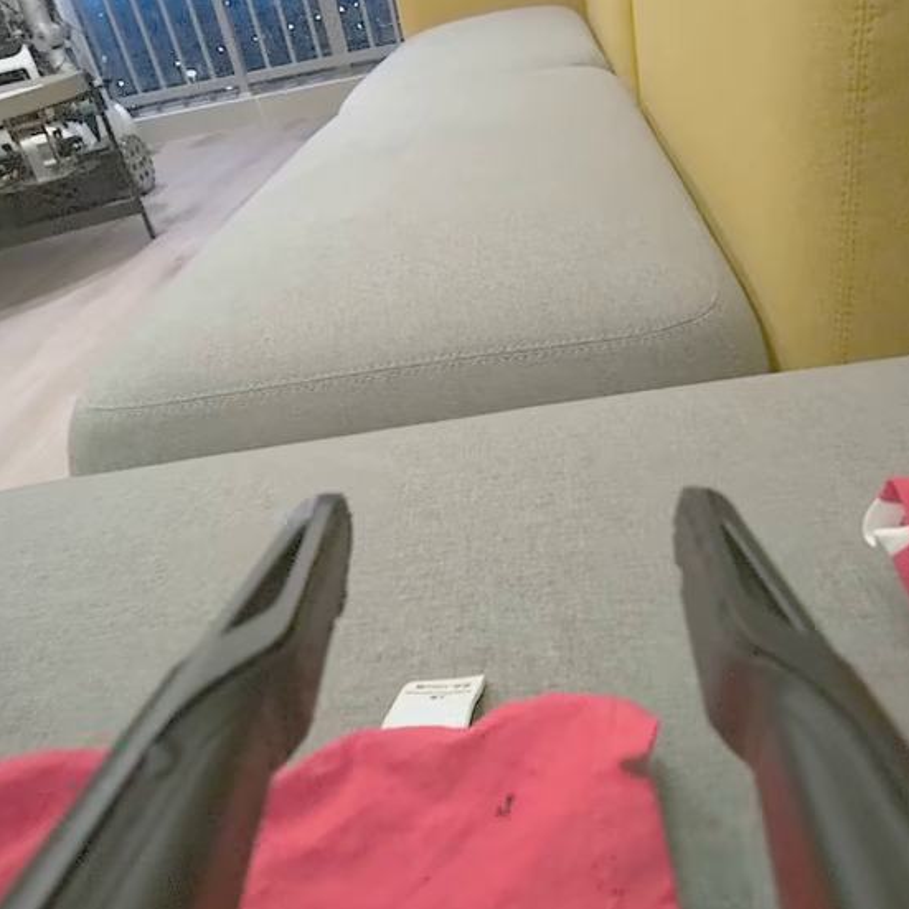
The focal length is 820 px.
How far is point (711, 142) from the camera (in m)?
0.732
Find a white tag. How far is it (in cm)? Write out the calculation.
Pixel: (434, 703)
Edges: (393, 701), (484, 701)
Span in pixels = 484 - 393 = 91 px
True span ~ 3.1 cm
Distance = focal length * true span / span in pixels = 820 * 3.1 / 91 = 27.9 cm
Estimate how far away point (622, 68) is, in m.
1.485
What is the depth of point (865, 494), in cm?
30.9
